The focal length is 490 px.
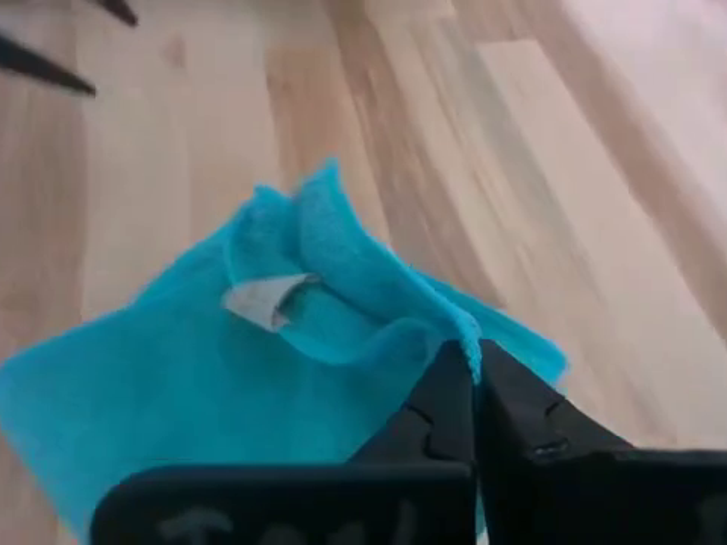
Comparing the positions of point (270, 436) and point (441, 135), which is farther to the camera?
point (441, 135)

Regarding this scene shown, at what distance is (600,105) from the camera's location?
0.283 metres

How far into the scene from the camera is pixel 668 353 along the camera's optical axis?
19.8 centimetres

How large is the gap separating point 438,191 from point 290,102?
0.099 metres

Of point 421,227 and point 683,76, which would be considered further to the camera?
point 683,76

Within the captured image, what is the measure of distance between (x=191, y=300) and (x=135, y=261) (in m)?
0.037

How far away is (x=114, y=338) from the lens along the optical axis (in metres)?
0.193

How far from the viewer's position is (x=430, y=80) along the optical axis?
288mm

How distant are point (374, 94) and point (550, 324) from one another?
0.163 metres

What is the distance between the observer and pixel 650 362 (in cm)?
19.6

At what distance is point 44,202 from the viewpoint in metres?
0.234

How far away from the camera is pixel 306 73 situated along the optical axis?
28.8 centimetres

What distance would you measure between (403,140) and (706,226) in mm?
164

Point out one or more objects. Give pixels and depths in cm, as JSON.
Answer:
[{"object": "small white tag", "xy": [267, 300], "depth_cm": 19.0}, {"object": "teal towel", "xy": [214, 377], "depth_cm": 18.6}]

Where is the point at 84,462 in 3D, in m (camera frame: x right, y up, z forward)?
(-0.093, -0.064, 0.173)

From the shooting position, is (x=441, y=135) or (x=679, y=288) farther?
(x=441, y=135)

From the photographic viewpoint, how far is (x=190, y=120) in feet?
0.869

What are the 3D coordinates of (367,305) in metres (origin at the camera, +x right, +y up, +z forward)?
(0.002, -0.012, 0.186)
